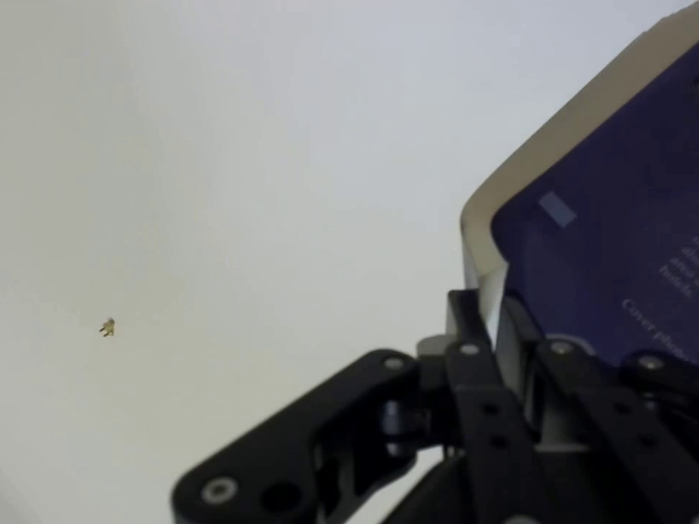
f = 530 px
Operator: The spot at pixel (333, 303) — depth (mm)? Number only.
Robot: 649
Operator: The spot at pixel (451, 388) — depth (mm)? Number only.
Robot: 109
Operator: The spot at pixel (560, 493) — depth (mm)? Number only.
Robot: 82
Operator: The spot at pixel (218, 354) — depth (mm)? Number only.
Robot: 765
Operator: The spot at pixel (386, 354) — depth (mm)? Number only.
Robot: 119
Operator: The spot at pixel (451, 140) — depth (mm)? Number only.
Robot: 521
